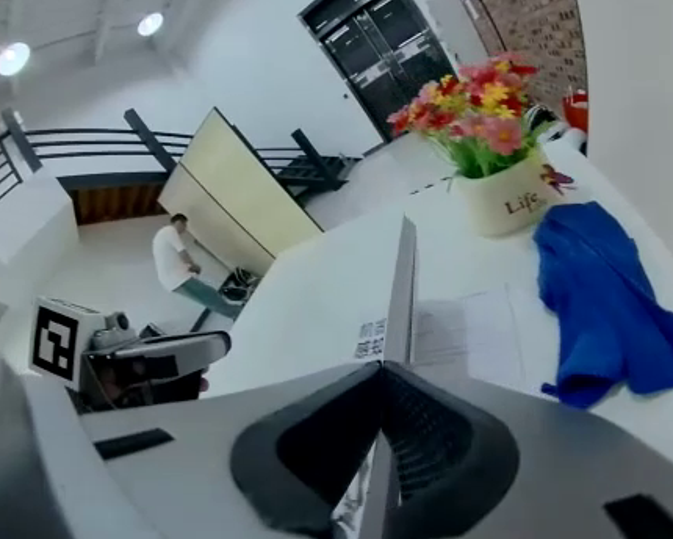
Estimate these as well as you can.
What's the z-distance of the flower pot seen at 503,193 from the camera in m? Digits only.

0.20

How far back from the lens is point 412,50 in m? Digits only.

3.14

Can you tell me whether point 445,85 or point 309,227 is closer to the camera?

point 445,85

